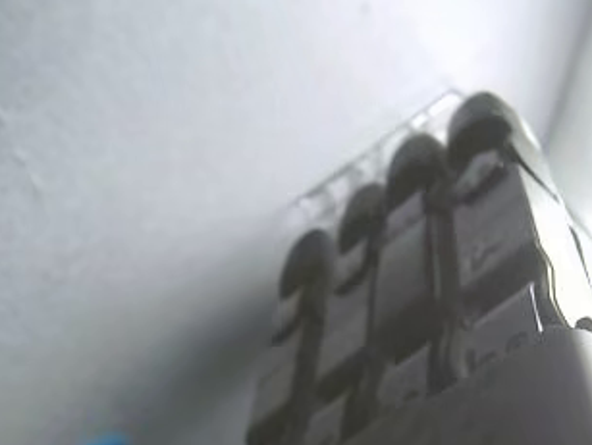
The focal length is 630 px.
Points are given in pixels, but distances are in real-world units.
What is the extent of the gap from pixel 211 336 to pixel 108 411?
0.096 meters

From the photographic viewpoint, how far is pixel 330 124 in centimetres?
36.4

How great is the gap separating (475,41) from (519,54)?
0.057 m

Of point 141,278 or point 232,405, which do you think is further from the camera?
point 232,405

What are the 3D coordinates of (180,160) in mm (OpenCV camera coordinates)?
(-55, -28, 314)

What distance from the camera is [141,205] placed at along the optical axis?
0.320 m

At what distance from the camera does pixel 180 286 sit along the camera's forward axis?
39.6 centimetres

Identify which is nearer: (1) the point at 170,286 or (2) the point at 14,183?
(2) the point at 14,183

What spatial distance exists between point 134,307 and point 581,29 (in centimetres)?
34.6

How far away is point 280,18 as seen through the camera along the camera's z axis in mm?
288

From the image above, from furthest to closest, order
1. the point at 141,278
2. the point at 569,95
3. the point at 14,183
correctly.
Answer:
1. the point at 569,95
2. the point at 141,278
3. the point at 14,183

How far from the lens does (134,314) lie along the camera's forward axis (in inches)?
15.34

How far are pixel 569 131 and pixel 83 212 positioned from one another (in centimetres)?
40.4

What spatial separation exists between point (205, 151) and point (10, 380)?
180 millimetres

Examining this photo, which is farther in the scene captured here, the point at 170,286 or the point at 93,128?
the point at 170,286

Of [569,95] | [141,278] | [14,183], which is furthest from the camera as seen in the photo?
[569,95]

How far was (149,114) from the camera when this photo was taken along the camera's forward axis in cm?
28.3

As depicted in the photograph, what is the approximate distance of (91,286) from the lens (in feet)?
1.126

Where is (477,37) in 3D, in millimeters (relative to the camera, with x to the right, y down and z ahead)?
(104, -104, 388)

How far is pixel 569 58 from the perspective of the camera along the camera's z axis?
0.472 m

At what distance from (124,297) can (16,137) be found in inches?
5.45

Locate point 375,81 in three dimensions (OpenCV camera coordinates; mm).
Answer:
(42, -73, 359)

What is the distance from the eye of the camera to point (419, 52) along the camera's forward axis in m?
0.365
